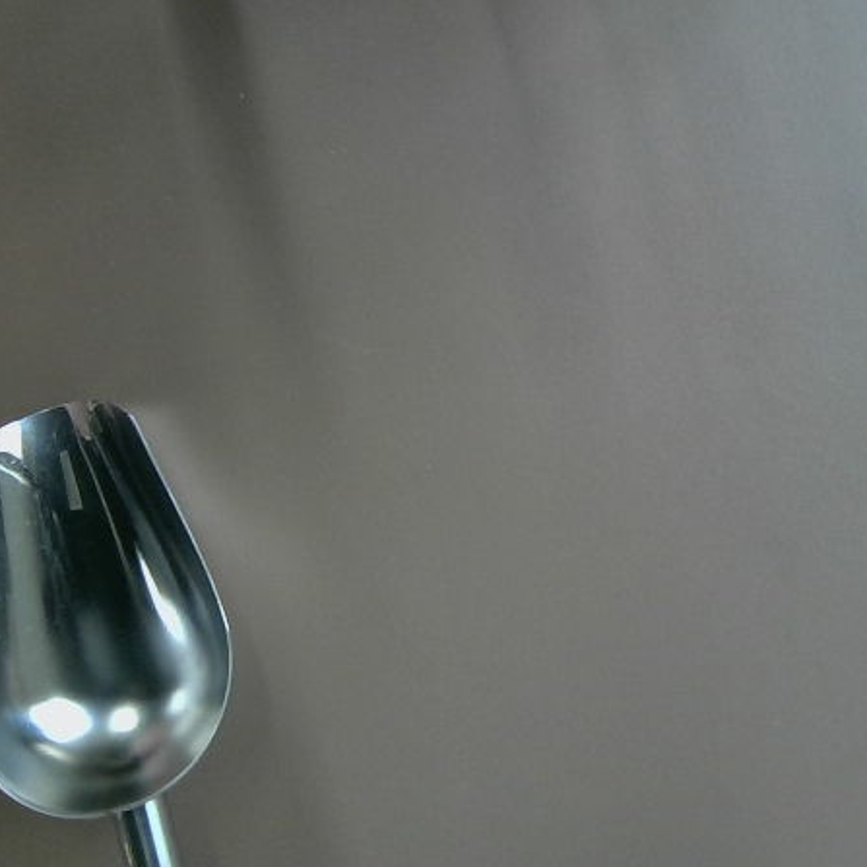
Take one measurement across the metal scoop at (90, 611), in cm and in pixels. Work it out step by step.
Actual size ≈ 14.8 cm
Edges: (88, 404), (93, 815)
Size in the image = √((93 - 88)² + (815 - 404)²) = 411 px
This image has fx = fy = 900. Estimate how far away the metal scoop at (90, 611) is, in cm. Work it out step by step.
Distance from the camera = focal length · actual size / size in the image = 900 · 14.8 / 411 = 32.4 cm
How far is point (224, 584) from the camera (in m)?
0.36
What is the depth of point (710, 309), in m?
0.37
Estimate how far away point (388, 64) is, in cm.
35.9
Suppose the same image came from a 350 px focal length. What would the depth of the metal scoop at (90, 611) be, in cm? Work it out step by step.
Distance from the camera = focal length · actual size / size in the image = 350 · 14.8 / 411 = 12.6 cm
